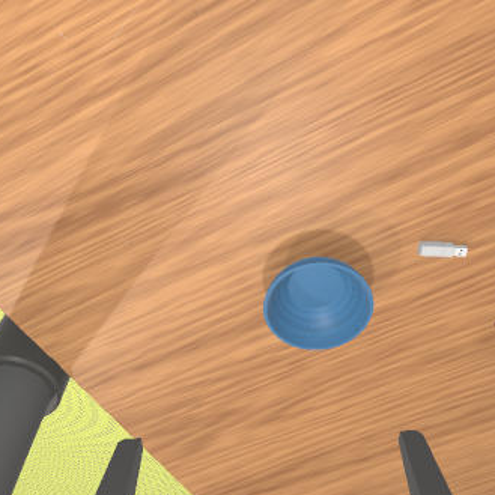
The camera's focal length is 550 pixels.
[INFO] range to the bowl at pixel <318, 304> from gripper tips (m): 0.382
[INFO] end effector approach offset of the plug (m): 0.311
[INFO] point <249, 152> forward separation from the jaw tips along the tool axis (m): 0.323
[INFO] tool tip to point <14, 51> (m): 0.369
[INFO] lateral move to align with the plug (m; use signs: + is right): +0.150
